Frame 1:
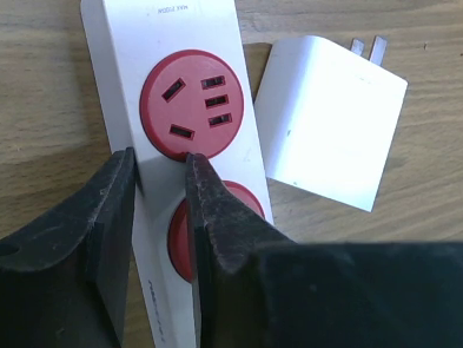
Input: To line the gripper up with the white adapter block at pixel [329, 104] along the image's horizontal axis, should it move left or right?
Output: right
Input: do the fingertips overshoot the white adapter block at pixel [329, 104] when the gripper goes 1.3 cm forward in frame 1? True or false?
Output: false
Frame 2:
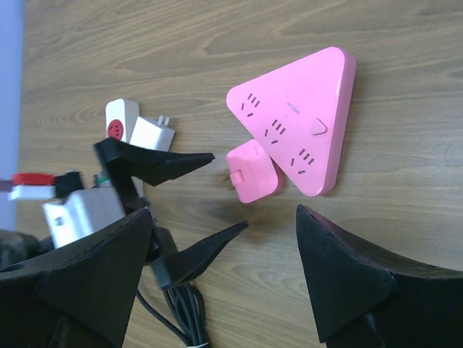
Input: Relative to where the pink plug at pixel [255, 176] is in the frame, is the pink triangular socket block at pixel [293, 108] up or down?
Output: up
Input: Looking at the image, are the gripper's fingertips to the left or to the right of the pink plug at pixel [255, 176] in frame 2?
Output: left
